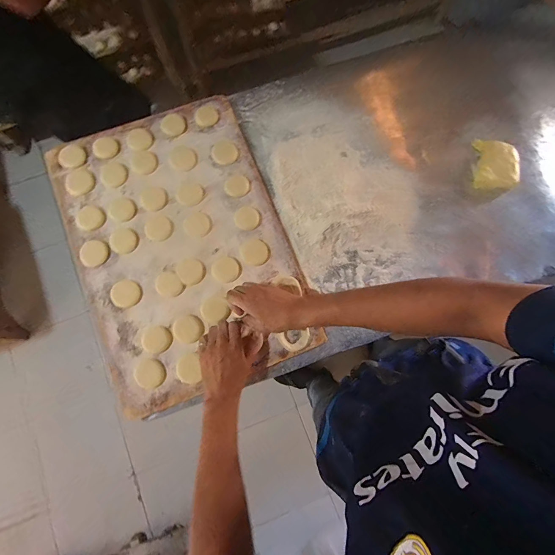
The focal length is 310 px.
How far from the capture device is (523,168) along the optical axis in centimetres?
68.5

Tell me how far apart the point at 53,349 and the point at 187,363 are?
1352 millimetres

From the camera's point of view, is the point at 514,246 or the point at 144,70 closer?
the point at 514,246

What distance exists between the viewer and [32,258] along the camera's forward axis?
157.8cm

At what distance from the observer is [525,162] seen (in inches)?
27.55

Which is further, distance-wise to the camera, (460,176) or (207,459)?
(460,176)

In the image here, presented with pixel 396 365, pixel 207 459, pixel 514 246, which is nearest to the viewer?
pixel 207 459

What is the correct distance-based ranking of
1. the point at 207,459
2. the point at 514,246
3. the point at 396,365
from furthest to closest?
the point at 514,246 → the point at 396,365 → the point at 207,459

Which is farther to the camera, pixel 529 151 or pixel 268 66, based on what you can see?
pixel 268 66

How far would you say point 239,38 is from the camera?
4.712 feet

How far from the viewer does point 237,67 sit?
1.58m

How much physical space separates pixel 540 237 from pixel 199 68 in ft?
5.24

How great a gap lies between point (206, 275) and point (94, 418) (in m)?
1.30

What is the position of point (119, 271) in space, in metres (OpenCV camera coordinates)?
(-0.328, -0.012, 0.637)

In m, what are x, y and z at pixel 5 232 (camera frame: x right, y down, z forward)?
(-1.338, -0.222, 1.511)

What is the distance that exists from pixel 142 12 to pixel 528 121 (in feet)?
4.68

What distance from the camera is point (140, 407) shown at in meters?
0.60

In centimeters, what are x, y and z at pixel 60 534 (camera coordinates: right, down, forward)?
(-95.0, 112.7, 134.5)

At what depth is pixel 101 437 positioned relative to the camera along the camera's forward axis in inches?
57.08

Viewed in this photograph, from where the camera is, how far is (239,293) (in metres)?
0.55

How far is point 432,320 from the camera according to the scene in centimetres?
42.6

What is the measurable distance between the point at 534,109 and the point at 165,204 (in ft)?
2.95

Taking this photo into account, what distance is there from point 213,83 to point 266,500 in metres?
2.06
